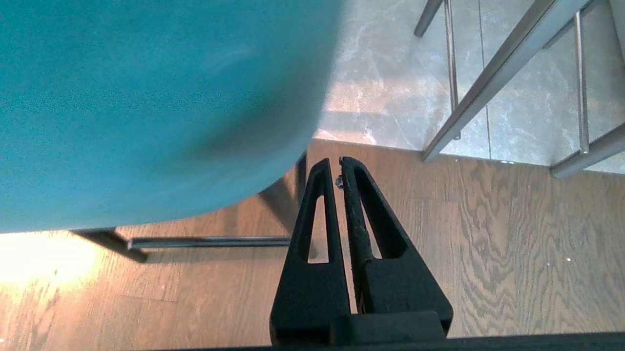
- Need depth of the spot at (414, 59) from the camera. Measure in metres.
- 0.95 metres.
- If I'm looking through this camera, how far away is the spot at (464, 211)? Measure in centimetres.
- 80 centimetres, roughly.
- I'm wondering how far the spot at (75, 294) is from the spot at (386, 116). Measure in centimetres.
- 88 centimetres
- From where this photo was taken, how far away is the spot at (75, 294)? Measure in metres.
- The camera is 0.71 metres from the spot at (75, 294).
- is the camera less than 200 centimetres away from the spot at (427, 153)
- yep
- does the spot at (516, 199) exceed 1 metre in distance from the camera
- nope
